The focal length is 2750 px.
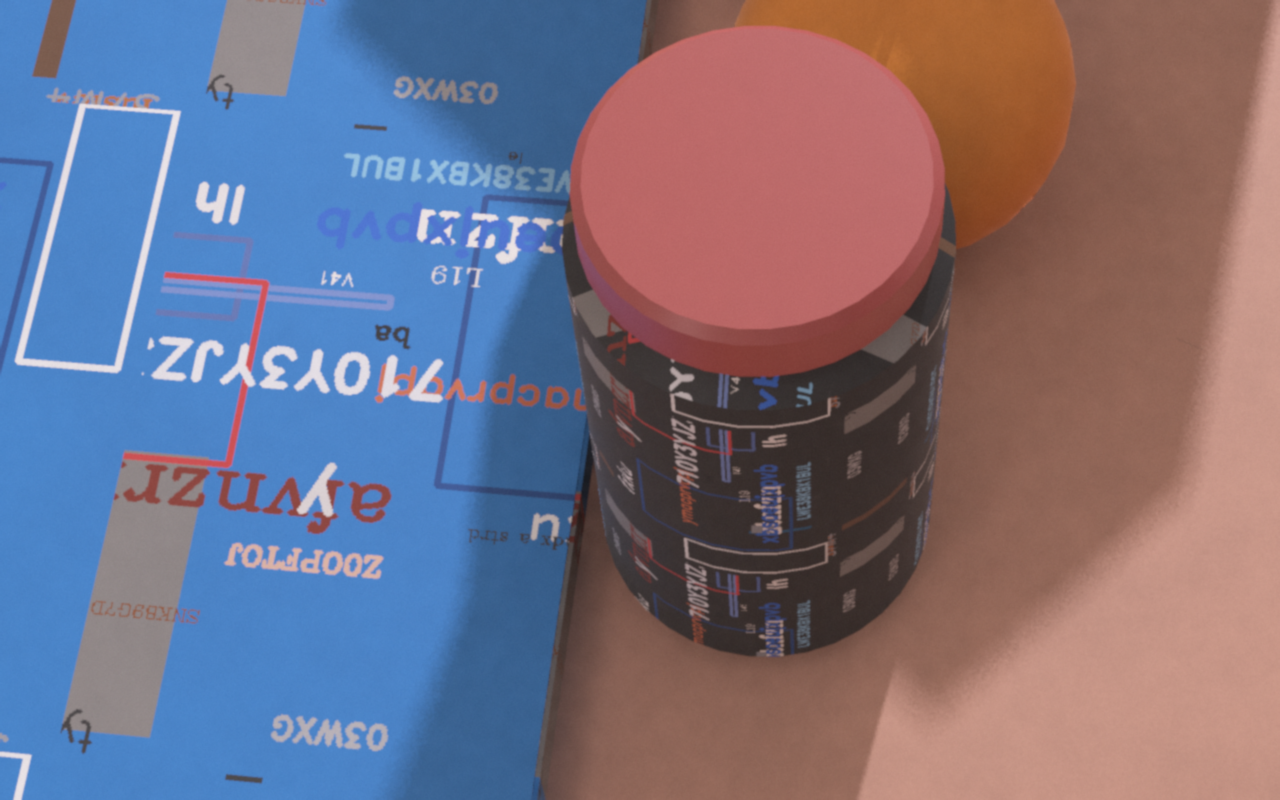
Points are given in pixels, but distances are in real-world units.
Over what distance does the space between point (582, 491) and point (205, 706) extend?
90mm

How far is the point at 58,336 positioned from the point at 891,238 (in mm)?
221

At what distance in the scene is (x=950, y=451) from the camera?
0.59 metres

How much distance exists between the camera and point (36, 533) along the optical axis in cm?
57.9

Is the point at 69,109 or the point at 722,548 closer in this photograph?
the point at 722,548

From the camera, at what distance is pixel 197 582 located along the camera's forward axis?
1.876ft

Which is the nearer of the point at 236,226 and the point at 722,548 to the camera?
the point at 722,548

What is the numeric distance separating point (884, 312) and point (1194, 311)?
168mm

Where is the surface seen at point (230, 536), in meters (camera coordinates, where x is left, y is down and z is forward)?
(0.086, 0.029, 0.576)

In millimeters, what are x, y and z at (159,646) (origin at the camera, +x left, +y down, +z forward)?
(99, 51, 566)

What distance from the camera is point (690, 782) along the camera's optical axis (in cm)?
56.1

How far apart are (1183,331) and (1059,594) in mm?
69

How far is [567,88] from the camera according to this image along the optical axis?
2.044 ft

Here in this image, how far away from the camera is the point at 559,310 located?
23.50 inches

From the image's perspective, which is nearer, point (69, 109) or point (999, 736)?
point (999, 736)

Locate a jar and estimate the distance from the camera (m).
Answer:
[761,333], 0.451 m

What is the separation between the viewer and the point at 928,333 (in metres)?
0.48

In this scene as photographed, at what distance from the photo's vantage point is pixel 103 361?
59.7cm
